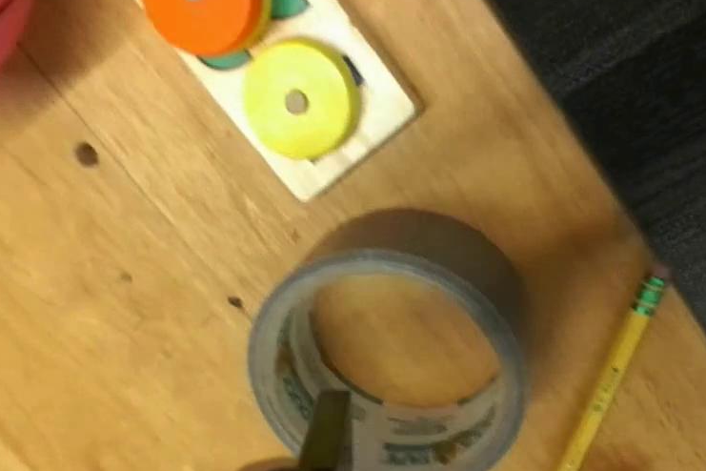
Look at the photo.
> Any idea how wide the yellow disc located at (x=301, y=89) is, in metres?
0.037 m
